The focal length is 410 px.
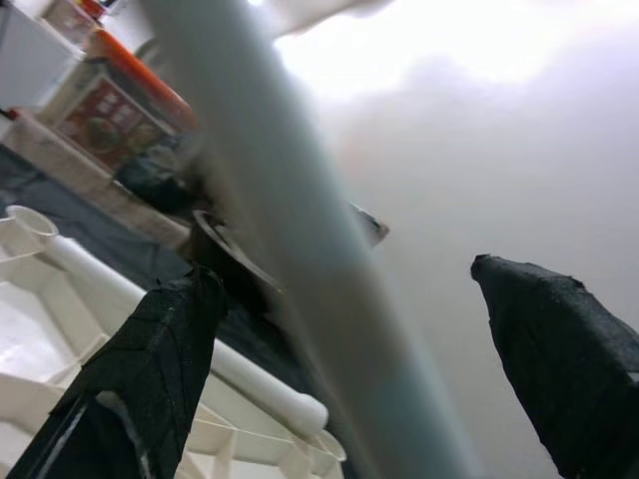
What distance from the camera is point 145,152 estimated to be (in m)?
1.04

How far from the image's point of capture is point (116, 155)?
3.382 feet

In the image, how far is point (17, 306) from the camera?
1.228 feet

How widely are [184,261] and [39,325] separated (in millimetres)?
460

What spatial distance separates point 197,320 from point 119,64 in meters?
1.12

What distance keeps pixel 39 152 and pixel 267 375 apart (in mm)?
829

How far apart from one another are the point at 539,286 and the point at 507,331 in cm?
1.5

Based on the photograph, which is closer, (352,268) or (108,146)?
(352,268)

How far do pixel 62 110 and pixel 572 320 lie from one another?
3.857 feet

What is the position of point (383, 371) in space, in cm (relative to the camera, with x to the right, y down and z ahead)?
(1.2, 2.7, 8.2)

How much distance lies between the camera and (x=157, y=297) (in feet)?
0.26

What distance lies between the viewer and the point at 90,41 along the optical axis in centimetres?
97.3

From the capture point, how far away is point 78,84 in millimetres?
977

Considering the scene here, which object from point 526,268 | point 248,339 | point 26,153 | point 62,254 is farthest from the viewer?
point 26,153

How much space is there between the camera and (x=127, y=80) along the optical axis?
39.49 inches

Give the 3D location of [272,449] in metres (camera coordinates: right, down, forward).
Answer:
(-0.056, 0.230, 0.447)

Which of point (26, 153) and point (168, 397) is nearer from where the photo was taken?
point (168, 397)

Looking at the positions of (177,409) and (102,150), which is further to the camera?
(102,150)

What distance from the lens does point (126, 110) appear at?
1.01 m

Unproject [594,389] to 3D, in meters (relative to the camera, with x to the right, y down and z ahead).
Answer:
(0.043, 0.023, 0.064)

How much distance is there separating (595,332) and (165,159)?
111.9cm

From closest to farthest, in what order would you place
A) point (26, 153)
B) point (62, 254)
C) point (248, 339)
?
point (62, 254) → point (248, 339) → point (26, 153)

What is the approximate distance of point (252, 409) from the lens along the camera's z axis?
0.48 metres
